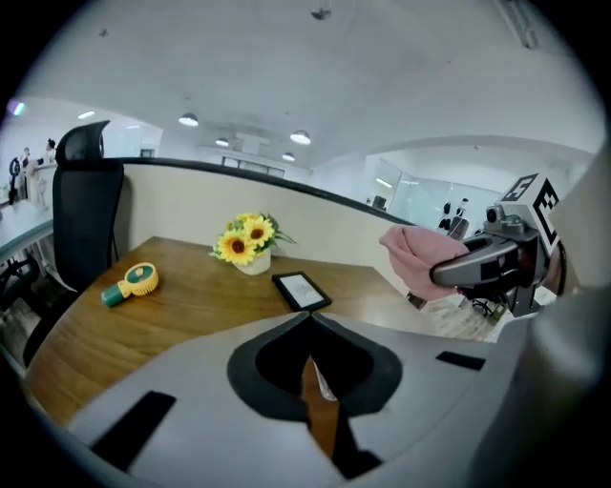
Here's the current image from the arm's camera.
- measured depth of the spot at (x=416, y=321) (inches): 15.4
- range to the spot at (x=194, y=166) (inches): 15.2
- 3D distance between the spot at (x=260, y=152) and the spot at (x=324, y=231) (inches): 230.1
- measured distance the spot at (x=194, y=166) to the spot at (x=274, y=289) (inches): 19.5
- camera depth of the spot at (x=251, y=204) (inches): 18.7
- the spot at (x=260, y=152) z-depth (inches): 192.4
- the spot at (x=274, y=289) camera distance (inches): 15.3
